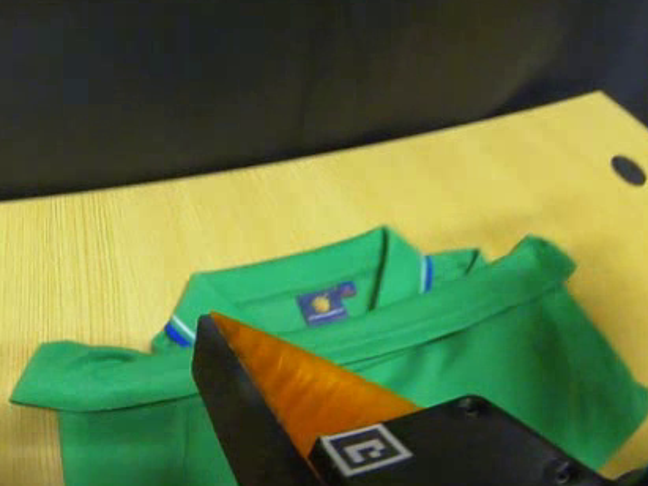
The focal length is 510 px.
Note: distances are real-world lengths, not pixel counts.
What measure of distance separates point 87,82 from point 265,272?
18.3cm

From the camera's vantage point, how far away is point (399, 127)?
1.486 feet

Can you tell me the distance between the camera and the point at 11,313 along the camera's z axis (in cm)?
26.2

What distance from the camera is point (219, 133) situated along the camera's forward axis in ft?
1.204

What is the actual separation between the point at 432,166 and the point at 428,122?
6.6cm

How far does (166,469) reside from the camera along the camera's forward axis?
22.8 centimetres

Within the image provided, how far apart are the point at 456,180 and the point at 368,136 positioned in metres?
0.092

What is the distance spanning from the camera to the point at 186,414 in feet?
0.822

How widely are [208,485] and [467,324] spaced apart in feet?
0.590

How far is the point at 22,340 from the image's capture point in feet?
0.831

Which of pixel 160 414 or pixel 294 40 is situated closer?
pixel 160 414

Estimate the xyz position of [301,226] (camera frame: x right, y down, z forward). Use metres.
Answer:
(-0.016, -0.013, 0.358)

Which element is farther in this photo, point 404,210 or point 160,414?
point 404,210

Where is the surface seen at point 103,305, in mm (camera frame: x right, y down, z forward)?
(-128, 46, 284)

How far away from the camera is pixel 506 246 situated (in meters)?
0.380

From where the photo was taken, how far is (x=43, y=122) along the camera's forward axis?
0.958ft

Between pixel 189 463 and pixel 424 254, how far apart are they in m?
0.215

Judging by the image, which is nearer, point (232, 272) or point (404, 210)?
point (232, 272)

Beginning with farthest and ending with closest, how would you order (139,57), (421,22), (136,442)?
(421,22), (139,57), (136,442)

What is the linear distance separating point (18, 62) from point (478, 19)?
1.247 feet

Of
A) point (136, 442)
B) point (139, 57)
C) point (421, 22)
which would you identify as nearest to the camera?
point (136, 442)

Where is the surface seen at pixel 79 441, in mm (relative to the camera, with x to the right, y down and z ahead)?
(-111, 126, 229)

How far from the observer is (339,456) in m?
0.089
